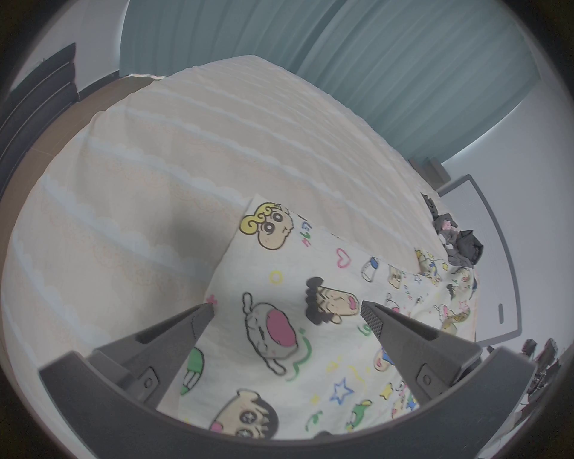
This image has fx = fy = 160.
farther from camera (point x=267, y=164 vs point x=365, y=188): Point x=365, y=188.
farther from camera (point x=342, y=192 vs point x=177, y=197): Point x=342, y=192.
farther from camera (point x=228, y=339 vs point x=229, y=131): Point x=229, y=131.
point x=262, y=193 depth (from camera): 0.161 m.
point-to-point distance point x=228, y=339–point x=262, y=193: 0.135 m.
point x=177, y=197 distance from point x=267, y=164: 0.113 m.
